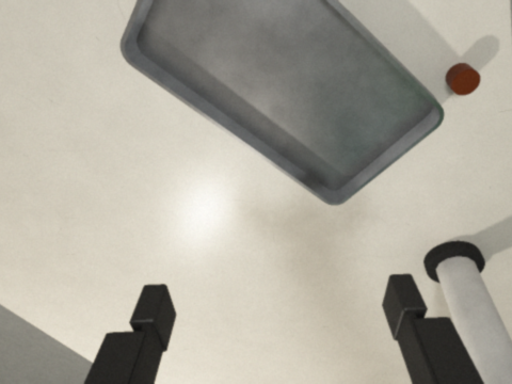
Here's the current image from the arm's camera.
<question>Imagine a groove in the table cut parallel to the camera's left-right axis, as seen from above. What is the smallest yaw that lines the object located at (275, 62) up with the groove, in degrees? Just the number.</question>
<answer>35</answer>
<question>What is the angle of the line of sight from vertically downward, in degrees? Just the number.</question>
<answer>39</answer>
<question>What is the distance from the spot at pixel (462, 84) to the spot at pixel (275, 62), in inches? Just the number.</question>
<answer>8.1</answer>
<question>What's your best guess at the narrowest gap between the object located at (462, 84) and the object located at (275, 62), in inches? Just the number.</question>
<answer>0.7</answer>
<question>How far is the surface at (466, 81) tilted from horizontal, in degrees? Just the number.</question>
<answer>0</answer>
